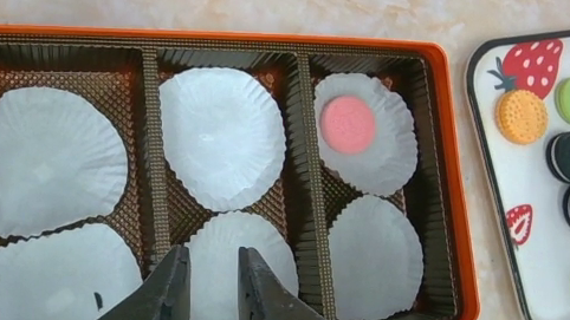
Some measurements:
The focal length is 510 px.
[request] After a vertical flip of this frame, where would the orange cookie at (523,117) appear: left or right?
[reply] right
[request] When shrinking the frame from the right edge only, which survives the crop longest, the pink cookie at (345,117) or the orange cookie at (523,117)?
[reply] the pink cookie
